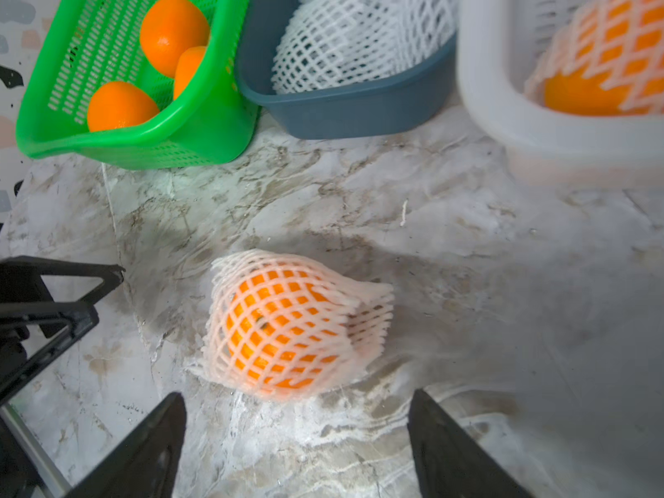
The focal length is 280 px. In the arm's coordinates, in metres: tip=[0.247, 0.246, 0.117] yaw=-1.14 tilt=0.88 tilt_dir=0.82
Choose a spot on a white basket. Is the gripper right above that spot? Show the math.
White basket: pixel (503, 57)
Where the gripper would land: (365, 379)
Gap right in the picture ≈ 0.078 m
Gap up in the picture ≈ 0.106 m
Picture right, in the arm's axes = (cos(yaw), sin(yaw)) = (cos(-1.14), sin(-1.14)) = (0.418, -0.909)
Picture up, in the arm's axes = (-sin(yaw), cos(yaw)) = (0.909, 0.418)
Move = gap right × picture right + gap up × picture up = 0.078 × (0.418, -0.909) + 0.106 × (0.909, 0.418) = (0.129, -0.027) m
Target = tip + move = (0.247, 0.246) + (0.129, -0.027) = (0.376, 0.219) m
Length of the move = √(0.129² + (-0.027)²) = 0.132 m
Lined up (within 0.02 m)? 0.132 ≥ 0.02, so no
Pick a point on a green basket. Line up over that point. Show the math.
Green basket: pixel (201, 127)
Where the gripper would land: (365, 379)
Gap right in the picture ≈ -0.100 m
Gap up in the picture ≈ 0.171 m
Picture right, in the arm's axes = (cos(yaw), sin(yaw)) = (cos(-1.14), sin(-1.14)) = (0.418, -0.909)
Picture up, in the arm's axes = (-sin(yaw), cos(yaw)) = (0.909, 0.418)
Move = gap right × picture right + gap up × picture up = -0.100 × (0.418, -0.909) + 0.171 × (0.909, 0.418) = (0.114, 0.162) m
Target = tip + move = (0.247, 0.246) + (0.114, 0.162) = (0.361, 0.408) m
Length of the move = √(0.114² + 0.162²) = 0.198 m
Lined up before the move (within 0.02 m)? 0.198 ≥ 0.02, so no
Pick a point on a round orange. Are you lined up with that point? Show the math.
Round orange: pixel (121, 106)
Where the gripper would land: (365, 379)
Gap right in the picture ≈ -0.214 m
Gap up in the picture ≈ 0.235 m
Picture right, in the arm's axes = (cos(yaw), sin(yaw)) = (cos(-1.14), sin(-1.14)) = (0.418, -0.909)
Picture up, in the arm's axes = (-sin(yaw), cos(yaw)) = (0.909, 0.418)
Move = gap right × picture right + gap up × picture up = -0.214 × (0.418, -0.909) + 0.235 × (0.909, 0.418) = (0.124, 0.293) m
Target = tip + move = (0.247, 0.246) + (0.124, 0.293) = (0.371, 0.539) m
Length of the move = √(0.124² + 0.293²) = 0.318 m
Lined up (within 0.02 m)? 0.318 ≥ 0.02, so no
